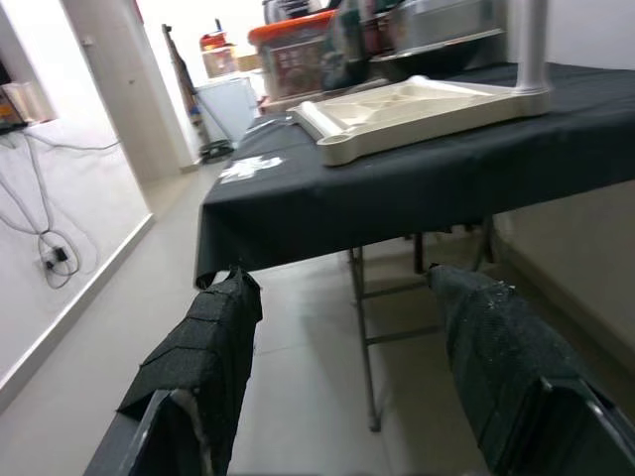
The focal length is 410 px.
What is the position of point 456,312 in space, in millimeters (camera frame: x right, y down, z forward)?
(30, 16, 90)

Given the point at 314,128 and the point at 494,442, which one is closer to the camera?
the point at 494,442

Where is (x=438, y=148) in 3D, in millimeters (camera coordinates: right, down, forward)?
(173, -135, 595)

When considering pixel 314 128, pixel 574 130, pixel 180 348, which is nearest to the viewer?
pixel 180 348

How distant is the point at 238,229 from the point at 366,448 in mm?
694

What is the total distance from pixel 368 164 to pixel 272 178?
153 millimetres

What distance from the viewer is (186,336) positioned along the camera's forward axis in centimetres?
7.4

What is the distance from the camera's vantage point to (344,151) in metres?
0.609

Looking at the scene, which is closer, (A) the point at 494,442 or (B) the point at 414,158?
(A) the point at 494,442

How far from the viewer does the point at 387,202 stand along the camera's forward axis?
22.64 inches

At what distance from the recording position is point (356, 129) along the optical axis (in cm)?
66.0

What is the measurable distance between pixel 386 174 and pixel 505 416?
0.516m

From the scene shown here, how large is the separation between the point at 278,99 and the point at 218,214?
123.4cm

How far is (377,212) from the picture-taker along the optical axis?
0.579 m

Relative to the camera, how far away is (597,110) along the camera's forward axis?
608mm

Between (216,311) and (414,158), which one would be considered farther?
(414,158)

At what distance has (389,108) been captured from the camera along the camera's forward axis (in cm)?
78.7

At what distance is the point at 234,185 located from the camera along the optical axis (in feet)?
2.098

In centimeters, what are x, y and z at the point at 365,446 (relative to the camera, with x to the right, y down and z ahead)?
(11.0, 50.4, 98.6)

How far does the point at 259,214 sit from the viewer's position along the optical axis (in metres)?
0.577

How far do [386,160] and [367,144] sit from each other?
51 mm

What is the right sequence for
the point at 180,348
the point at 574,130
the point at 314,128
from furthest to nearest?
the point at 314,128
the point at 574,130
the point at 180,348
